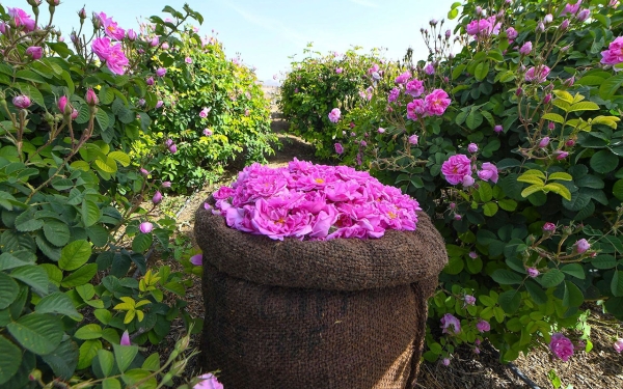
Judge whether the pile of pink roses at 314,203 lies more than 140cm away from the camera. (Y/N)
N
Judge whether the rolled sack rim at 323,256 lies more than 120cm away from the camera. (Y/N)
N
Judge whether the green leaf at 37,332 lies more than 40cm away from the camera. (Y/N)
Y
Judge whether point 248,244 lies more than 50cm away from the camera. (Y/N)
Y
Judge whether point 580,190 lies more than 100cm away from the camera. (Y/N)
N
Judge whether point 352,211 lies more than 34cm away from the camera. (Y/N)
Y
